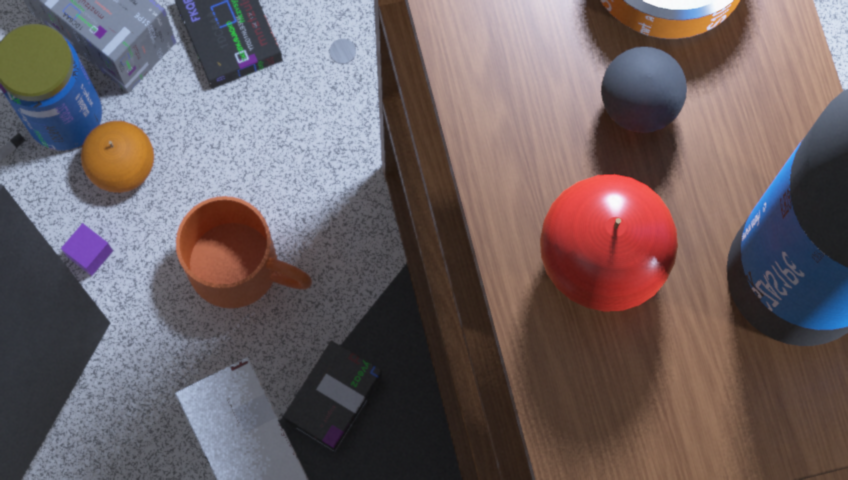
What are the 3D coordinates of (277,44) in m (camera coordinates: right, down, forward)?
(-0.127, -0.170, 1.505)

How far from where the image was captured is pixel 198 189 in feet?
4.898

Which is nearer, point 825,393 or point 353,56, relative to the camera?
point 825,393

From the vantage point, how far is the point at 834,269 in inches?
29.02

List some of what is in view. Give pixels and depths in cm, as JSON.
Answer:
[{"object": "jar", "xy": [48, 86], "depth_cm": 136.9}, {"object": "mug", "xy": [232, 253], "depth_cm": 147.4}]

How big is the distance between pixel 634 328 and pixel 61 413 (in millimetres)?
707

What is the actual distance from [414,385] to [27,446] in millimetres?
324

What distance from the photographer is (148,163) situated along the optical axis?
1.459 m

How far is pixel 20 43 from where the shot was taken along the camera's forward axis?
1.379m

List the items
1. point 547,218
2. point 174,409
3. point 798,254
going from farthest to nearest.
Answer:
point 174,409 > point 547,218 > point 798,254

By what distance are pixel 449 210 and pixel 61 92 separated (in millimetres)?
442

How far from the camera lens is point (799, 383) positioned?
0.867m

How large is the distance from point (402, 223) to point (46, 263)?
0.392 meters

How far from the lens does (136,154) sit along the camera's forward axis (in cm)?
144.7

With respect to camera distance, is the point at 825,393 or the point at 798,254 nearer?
the point at 798,254

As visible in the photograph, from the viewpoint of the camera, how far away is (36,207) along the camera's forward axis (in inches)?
58.56

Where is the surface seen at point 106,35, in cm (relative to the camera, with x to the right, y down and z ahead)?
(-26.5, -17.1, 144.5)

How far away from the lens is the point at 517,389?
865mm
